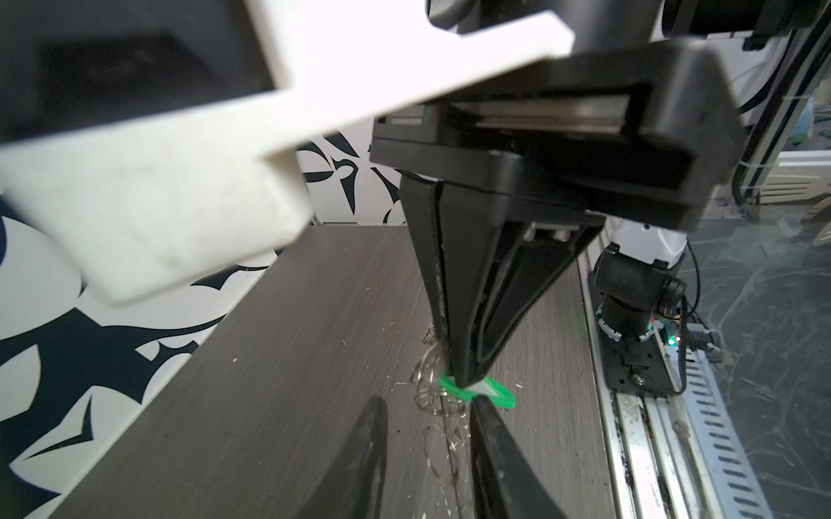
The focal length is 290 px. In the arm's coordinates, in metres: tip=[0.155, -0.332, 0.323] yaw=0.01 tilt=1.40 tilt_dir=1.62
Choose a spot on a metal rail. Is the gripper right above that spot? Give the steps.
Metal rail: at (638, 431)
Spot straight below the gripper: (423, 414)
Error right in the image ≈ 0.191 m
Error up in the image ≈ 0.106 m (measured in the arm's xy plane; from this camera angle, the point appears below the landing spot)
Image right, in the arm's axes = (cos(yaw), sin(yaw)) = (cos(0.01), sin(0.01)) = (1.000, 0.010)
Image up, in the arm's axes = (-sin(yaw), cos(yaw)) = (-0.010, 1.000)
Move = error right × image right + error up × image up = 0.191 × (1.000, 0.010) + 0.106 × (-0.010, 1.000) = (0.190, 0.108) m
Target = tip + move = (0.155, -0.332) + (0.190, 0.108) = (0.345, -0.224) m
Distance to move = √(0.190² + 0.108²) = 0.219 m
Lined up (within 0.02 m)? 0.219 ≥ 0.02, so no
